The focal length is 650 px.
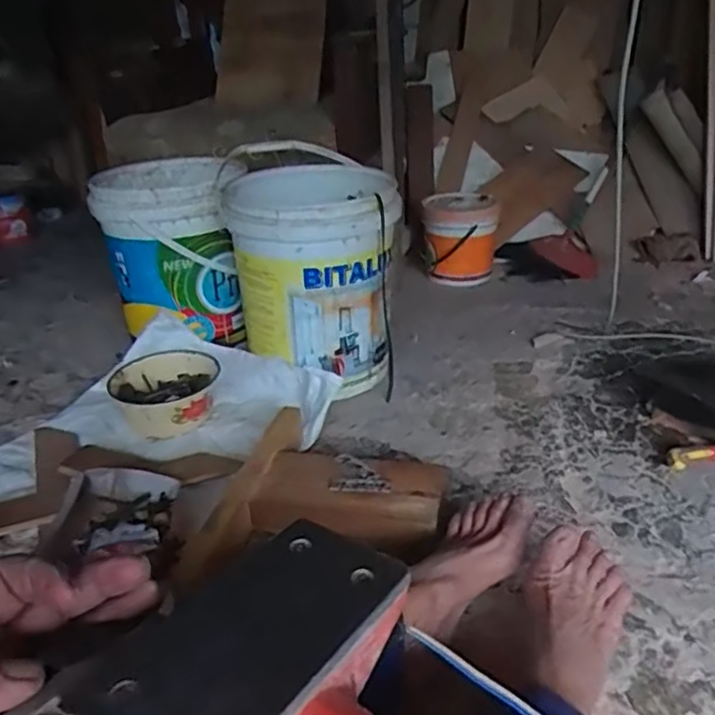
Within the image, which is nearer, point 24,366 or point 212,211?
point 212,211

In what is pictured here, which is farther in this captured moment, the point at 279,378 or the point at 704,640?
the point at 279,378

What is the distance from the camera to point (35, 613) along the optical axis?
307 millimetres

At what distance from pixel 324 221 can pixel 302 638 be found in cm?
78.8

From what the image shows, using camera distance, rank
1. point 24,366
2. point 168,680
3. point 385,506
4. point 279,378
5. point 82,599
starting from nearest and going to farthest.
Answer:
point 168,680 → point 82,599 → point 385,506 → point 279,378 → point 24,366

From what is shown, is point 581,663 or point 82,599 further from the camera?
point 581,663

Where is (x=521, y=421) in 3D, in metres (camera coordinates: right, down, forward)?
(0.274, 0.107, 1.104)

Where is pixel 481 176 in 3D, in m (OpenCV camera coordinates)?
(0.386, -0.564, 2.030)

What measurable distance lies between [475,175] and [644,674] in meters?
1.626

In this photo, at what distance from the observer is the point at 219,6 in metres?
1.936

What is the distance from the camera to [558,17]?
2137 millimetres

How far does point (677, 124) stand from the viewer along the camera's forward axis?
67.25 inches

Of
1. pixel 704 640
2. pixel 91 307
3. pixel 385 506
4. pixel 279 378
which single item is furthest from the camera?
pixel 91 307

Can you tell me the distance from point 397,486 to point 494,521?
16.4cm

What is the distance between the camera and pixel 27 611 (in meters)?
0.305

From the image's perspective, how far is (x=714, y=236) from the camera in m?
1.719

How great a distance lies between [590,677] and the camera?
586mm

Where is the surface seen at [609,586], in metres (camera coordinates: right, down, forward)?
(0.250, 0.227, 0.657)

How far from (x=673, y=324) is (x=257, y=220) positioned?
0.942 metres

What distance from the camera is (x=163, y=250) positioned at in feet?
3.817

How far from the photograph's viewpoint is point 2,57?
2.149 m

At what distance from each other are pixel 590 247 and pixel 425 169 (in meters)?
0.554

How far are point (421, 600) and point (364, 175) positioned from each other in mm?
846
